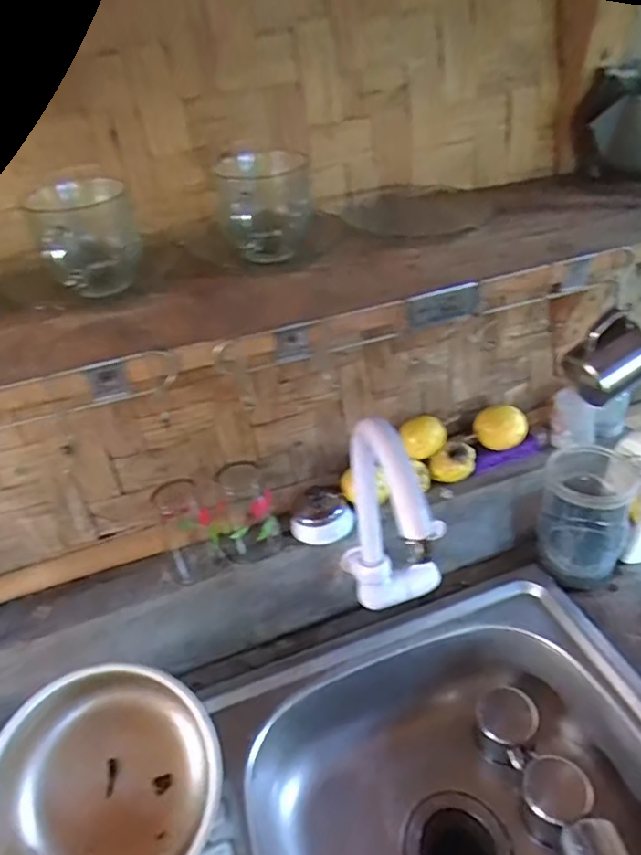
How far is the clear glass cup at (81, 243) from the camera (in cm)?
46.4
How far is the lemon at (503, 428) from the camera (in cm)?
73.7
